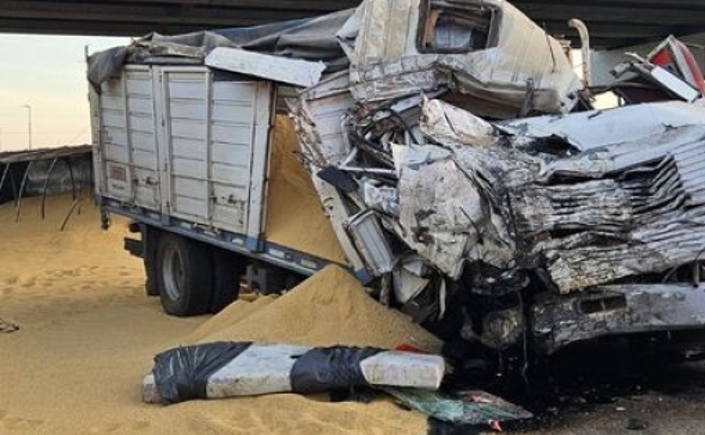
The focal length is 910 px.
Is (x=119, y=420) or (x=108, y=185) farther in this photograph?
(x=108, y=185)

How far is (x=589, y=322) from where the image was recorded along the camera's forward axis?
5202mm

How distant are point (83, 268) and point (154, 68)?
582cm

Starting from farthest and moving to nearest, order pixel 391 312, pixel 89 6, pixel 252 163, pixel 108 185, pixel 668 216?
pixel 89 6 > pixel 108 185 > pixel 252 163 > pixel 391 312 > pixel 668 216

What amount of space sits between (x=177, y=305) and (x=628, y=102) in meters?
4.95

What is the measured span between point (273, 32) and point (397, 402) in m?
3.74

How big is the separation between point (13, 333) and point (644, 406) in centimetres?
573

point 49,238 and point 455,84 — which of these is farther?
point 49,238

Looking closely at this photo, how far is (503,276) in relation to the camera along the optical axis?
5.14 metres

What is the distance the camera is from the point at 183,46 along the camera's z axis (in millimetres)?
8529

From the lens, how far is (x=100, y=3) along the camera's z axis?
2034cm

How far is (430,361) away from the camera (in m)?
5.30

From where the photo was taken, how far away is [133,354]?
718 centimetres

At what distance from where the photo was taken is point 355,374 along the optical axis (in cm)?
533

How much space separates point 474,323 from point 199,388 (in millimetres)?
1710

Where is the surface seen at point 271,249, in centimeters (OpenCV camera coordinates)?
(-66, 26, 743)

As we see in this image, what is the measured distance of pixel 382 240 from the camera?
5826mm

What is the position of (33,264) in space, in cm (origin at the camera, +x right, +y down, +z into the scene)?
(-494, 72, 1417)

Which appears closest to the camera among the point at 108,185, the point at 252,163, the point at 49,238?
the point at 252,163

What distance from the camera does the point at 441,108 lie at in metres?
5.73

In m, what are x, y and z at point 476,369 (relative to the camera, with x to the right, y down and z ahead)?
(0.80, 0.97, 5.91)

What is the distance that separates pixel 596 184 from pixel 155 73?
5263mm
